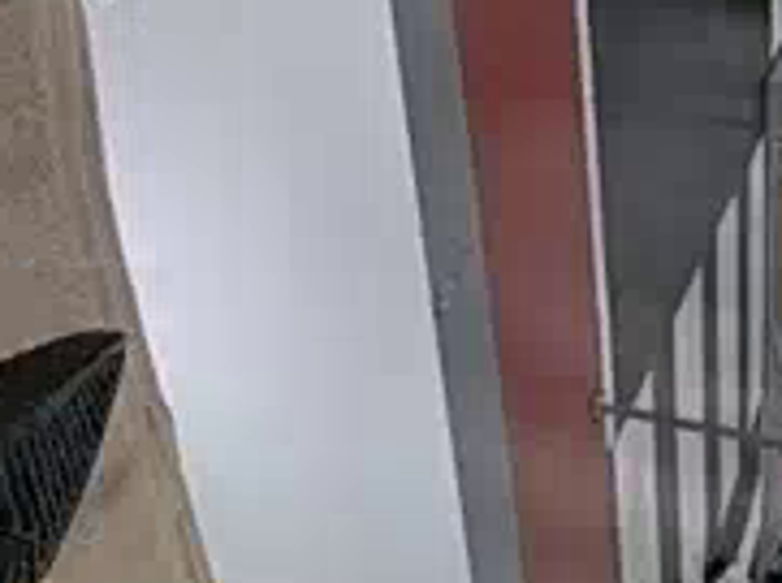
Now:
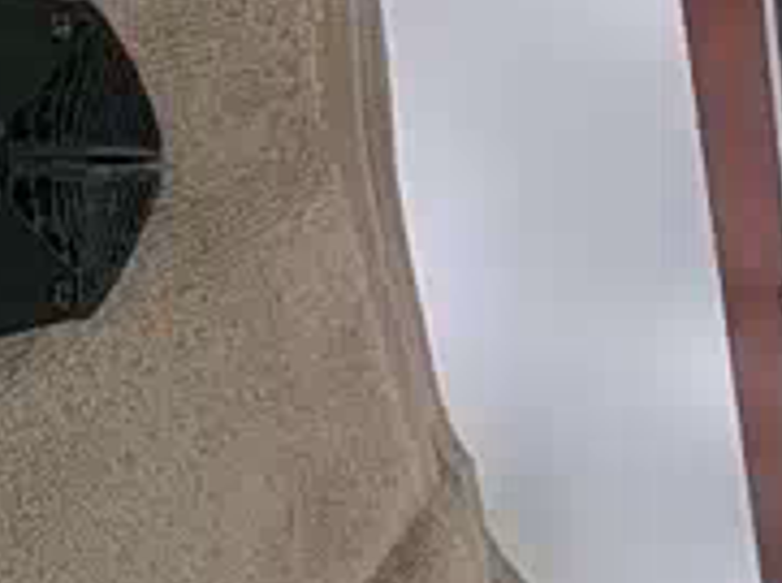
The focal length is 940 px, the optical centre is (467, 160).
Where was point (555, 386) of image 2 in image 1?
[265, 458]
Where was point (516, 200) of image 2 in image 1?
[234, 299]
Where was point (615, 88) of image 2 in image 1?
[337, 210]
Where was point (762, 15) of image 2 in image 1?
[584, 138]
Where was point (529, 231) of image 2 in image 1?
[246, 324]
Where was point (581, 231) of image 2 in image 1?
[298, 327]
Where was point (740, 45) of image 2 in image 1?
[562, 165]
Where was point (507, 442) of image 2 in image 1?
[215, 504]
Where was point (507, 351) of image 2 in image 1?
[219, 425]
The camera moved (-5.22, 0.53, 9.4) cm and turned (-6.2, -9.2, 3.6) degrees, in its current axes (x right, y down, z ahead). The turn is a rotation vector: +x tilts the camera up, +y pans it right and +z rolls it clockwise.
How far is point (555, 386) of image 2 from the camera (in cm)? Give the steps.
In image 1: (265, 458)
Lens distortion: small
With the camera's turn undone = (265, 458) rotated by (6.2, 9.2, -3.6) degrees = (437, 351)
Disparity in x = 437 - 555 = -118 px
Pixels from centre = 437 - 467 = -30 px
Depth = (focal length * move right - pixels from centre * move ahead) / disparity = (940 * (-5.22) - (-30) * 9.4) / (-118) = (-4906.8 - (-282)) / (-118) = -4624.8 / (-118) = 39.2 cm
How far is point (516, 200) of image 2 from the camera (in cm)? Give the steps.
In image 1: (234, 299)
Lens distortion: small
With the camera's turn undone = (234, 299) rotated by (6.2, 9.2, -3.6) degrees = (397, 203)
Disparity in x = 397 - 516 = -119 px
Pixels from centre = 397 - 467 = -70 px
Depth = (focal length * move right - pixels from centre * move ahead) / disparity = (940 * (-5.22) - (-70) * 9.4) / (-119) = (-4906.8 - (-658)) / (-119) = -4248.8 / (-119) = 35.7 cm
